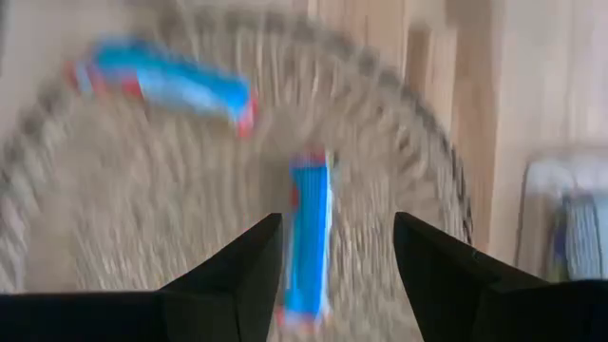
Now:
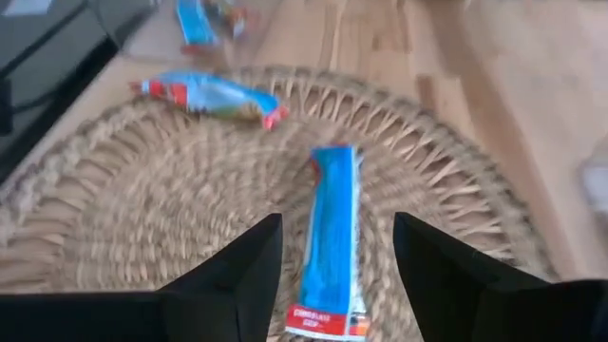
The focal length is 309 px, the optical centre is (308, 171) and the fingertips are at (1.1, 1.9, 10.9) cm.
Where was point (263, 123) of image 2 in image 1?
[236, 132]
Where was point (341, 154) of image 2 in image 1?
[318, 174]
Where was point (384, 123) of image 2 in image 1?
[364, 110]
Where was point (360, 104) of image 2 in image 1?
[341, 82]
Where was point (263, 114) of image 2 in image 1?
[235, 119]
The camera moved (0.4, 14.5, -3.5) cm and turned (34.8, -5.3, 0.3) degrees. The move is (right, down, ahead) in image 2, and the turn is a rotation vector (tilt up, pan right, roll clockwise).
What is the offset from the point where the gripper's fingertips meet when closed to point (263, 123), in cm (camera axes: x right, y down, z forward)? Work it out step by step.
In image 1: (236, 132)
Lens distortion: small
Without the rotation = (236, 132) rotated by (-34.8, 5.3, -0.3) degrees = (260, 332)
Parallax in y = 332 - 123 = 209 px
Pixels from centre = 332 - 171 = 161 px
Depth = (focal length * move down - pixels from centre * move ahead) / parallax = (309 * 14.5 - 161 * (-3.5)) / 209 = (4480.5 - (-563.5)) / 209 = 5044 / 209 = 24.1 cm
Right of the camera = (x - centre x) * depth / focal length = (263 - 308) * 24.1 / 309 = -3.5 cm
Down from the camera = (y - centre y) * depth / focal length = (123 - 171) * 24.1 / 309 = -3.7 cm
Offset = (right, down, depth) - fingertips = (-3.5, -3.7, 24.1) - (1.1, 1.9, 10.9) = (-4.6, -5.6, 13.2) cm
Between the fingers? no
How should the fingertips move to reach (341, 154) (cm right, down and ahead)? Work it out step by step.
In image 1: (318, 174)
Lens distortion: small
Without the rotation = (318, 174) rotated by (-34.8, 5.3, -0.3) degrees = (354, 391)
Parallax in y = 391 - 154 = 237 px
Pixels from centre = 391 - 171 = 220 px
Depth = (focal length * move down - pixels from centre * move ahead) / parallax = (309 * 14.5 - 220 * (-3.5)) / 237 = (4480.5 - (-770)) / 237 = 5250.5 / 237 = 22.2 cm
Right of the camera = (x - centre x) * depth / focal length = (341 - 308) * 22.2 / 309 = 2.4 cm
Down from the camera = (y - centre y) * depth / focal length = (154 - 171) * 22.2 / 309 = -1.2 cm
Offset = (right, down, depth) - fingertips = (2.4, -1.2, 22.2) - (1.1, 1.9, 10.9) = (1.3, -3.1, 11.3) cm
Between the fingers? no
